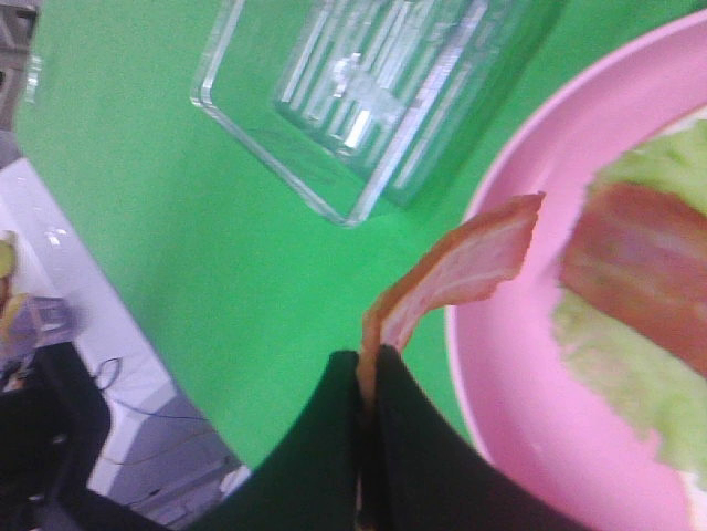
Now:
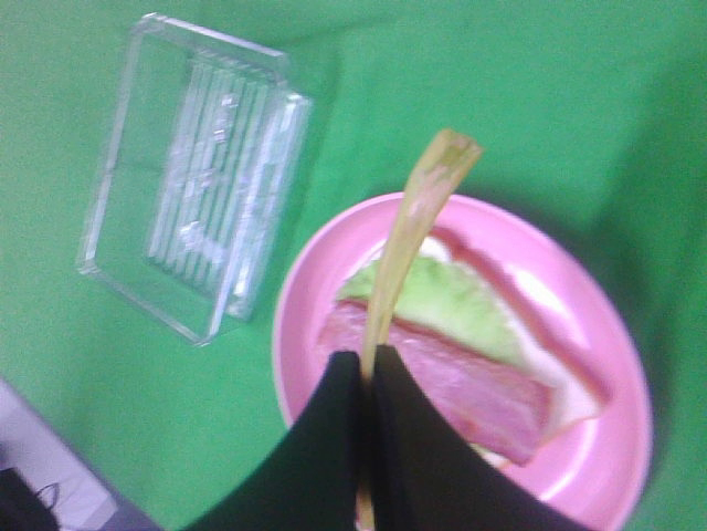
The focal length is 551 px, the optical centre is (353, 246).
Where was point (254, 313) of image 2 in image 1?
[417, 197]
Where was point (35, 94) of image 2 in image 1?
out of view
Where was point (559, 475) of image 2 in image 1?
out of view
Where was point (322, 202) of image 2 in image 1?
[581, 33]
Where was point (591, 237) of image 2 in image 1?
out of view
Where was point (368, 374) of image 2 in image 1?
on the gripper
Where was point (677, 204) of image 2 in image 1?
out of view
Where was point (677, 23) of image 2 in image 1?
out of view
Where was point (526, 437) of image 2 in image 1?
out of view
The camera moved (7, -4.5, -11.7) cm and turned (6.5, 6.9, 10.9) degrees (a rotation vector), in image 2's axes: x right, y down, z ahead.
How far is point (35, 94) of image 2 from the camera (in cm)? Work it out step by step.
In image 1: out of view, so can't triangulate
Depth ≈ 49.3 cm
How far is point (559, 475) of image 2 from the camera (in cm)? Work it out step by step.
In image 1: out of view, so can't triangulate
Depth ≈ 29.5 cm
